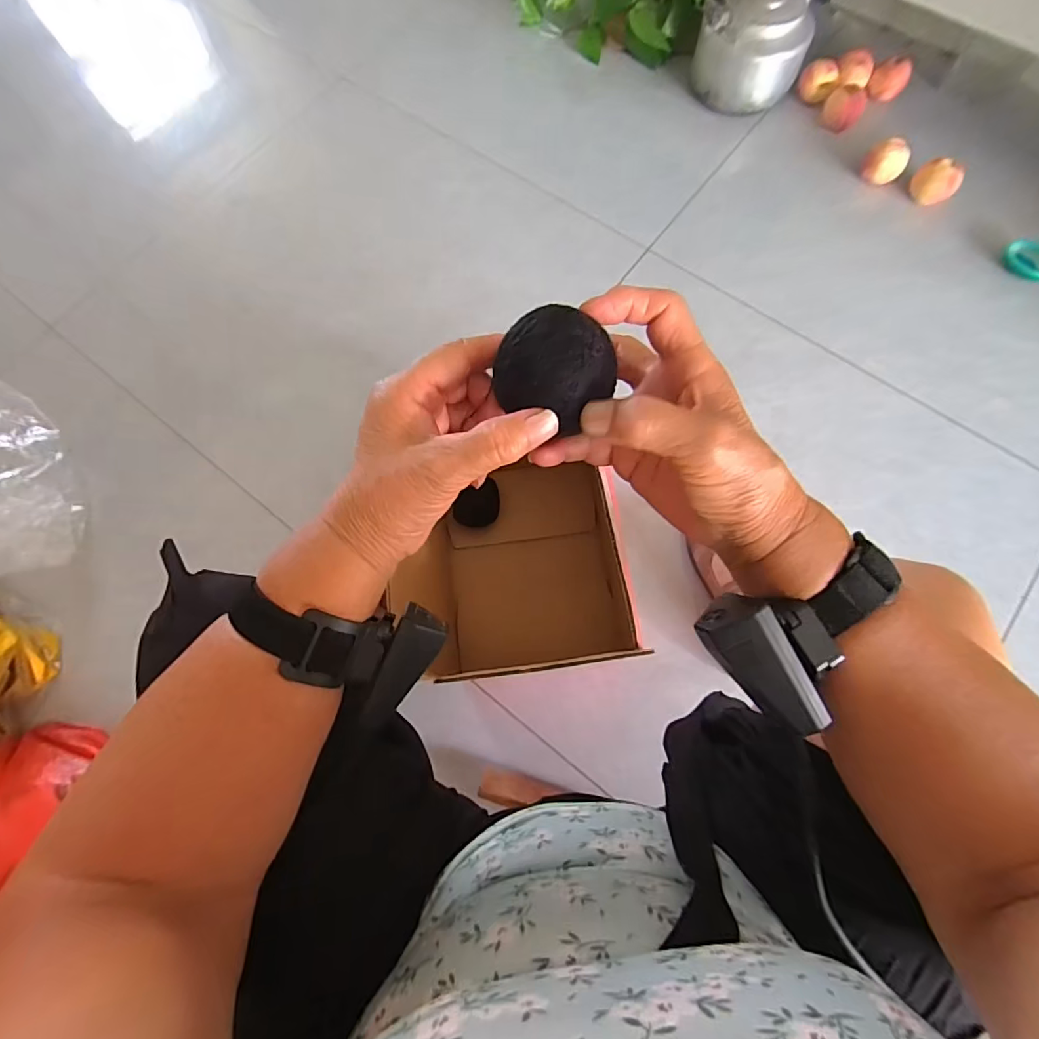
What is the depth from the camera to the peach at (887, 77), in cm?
103.5
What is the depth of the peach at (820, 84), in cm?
103.7
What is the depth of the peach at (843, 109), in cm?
102.0
